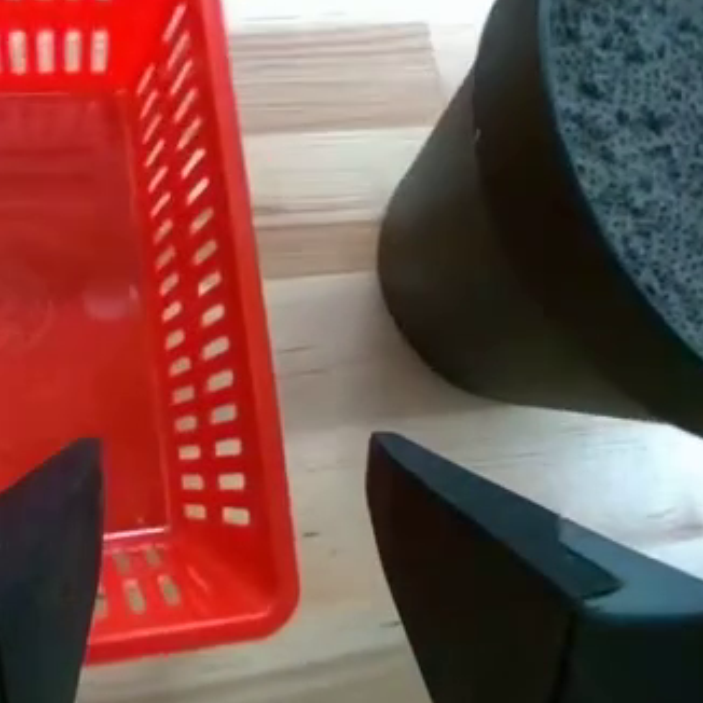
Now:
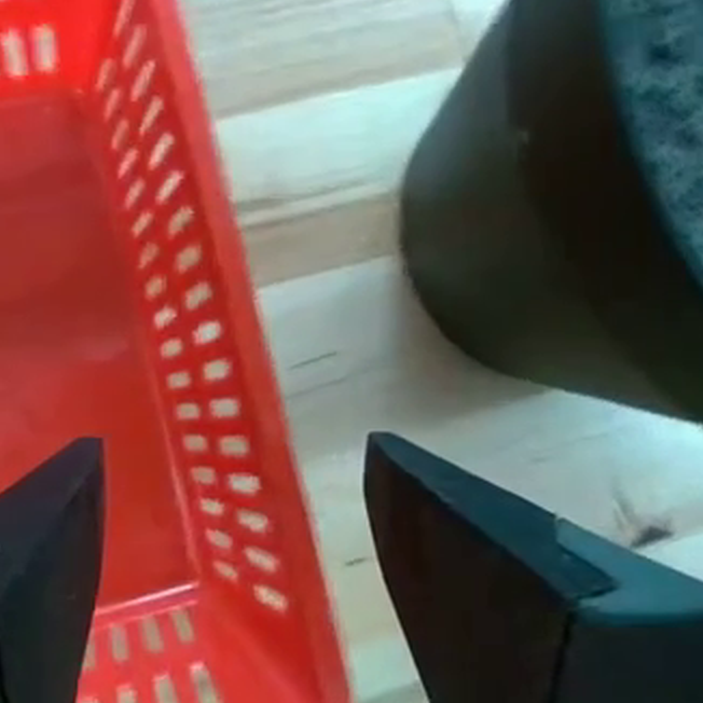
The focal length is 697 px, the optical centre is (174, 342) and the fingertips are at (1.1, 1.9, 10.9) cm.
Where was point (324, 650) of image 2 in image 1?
[285, 573]
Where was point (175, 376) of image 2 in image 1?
[176, 349]
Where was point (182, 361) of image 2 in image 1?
[184, 337]
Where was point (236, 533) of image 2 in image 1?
[216, 484]
